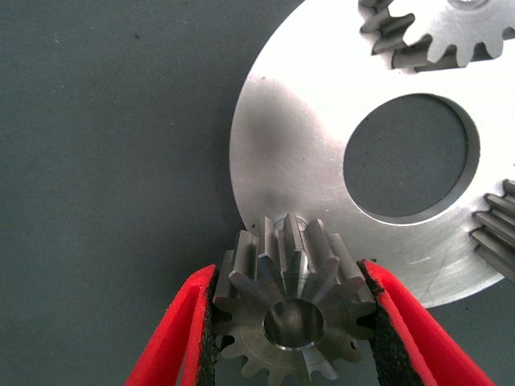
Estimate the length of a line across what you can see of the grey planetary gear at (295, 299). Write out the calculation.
Physical size ≈ 4.0 cm
Endpoints: (213, 299), (373, 299)
Size in the image = 373 − 213 = 160 px
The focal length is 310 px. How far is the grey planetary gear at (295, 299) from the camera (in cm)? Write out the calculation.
Distance from the camera = focal length × physical size ÷ size in the image = 310 × 4.0 ÷ 160 = 7.8 cm
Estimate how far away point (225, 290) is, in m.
0.080
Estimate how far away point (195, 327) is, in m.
0.069
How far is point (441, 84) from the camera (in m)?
0.102
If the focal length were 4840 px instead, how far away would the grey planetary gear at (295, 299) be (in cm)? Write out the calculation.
Distance from the camera = focal length × physical size ÷ size in the image = 4840 × 4.0 ÷ 160 = 121.0 cm
